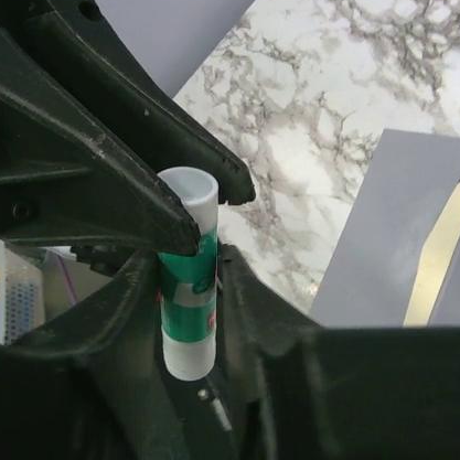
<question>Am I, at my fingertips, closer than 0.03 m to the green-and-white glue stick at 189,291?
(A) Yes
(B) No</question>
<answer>(A)</answer>
